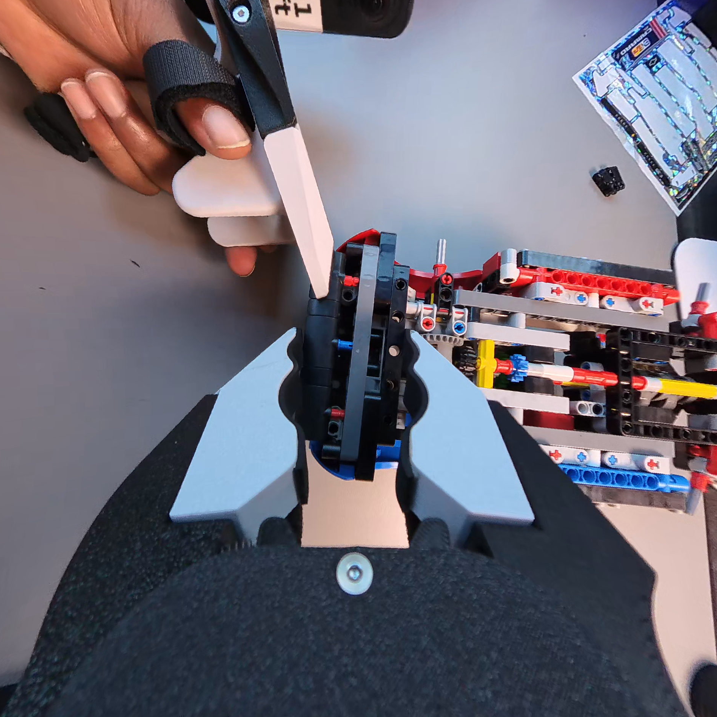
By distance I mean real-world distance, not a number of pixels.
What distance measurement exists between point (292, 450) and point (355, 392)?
0.06m

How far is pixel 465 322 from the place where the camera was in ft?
0.50

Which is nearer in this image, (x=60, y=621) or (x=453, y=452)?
(x=60, y=621)

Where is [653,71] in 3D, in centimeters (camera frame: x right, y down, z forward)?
(29.0, -28.1, 30.4)

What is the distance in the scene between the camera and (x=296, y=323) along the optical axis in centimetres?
19.3

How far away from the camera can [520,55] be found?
267mm

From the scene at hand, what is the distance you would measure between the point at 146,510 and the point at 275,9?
23.7cm

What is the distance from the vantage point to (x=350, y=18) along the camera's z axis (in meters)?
0.16

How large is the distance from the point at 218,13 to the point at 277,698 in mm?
194

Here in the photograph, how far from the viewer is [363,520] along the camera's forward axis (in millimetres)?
187

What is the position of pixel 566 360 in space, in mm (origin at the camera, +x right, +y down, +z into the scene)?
(121, 2, 178)

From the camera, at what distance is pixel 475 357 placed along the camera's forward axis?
15.6 cm

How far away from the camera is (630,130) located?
0.29 m

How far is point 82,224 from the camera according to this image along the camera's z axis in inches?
6.72

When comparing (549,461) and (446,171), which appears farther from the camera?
(446,171)

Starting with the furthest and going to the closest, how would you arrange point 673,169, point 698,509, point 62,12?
1. point 673,169
2. point 698,509
3. point 62,12

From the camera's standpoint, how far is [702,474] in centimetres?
16.2

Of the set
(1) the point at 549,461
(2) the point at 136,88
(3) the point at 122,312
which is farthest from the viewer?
(3) the point at 122,312

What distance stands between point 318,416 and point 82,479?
133mm

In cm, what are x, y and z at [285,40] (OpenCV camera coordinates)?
(-5.1, -22.2, 21.5)

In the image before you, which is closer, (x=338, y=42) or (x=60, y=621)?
(x=60, y=621)

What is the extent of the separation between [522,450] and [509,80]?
1.075ft

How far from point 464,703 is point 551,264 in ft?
0.56
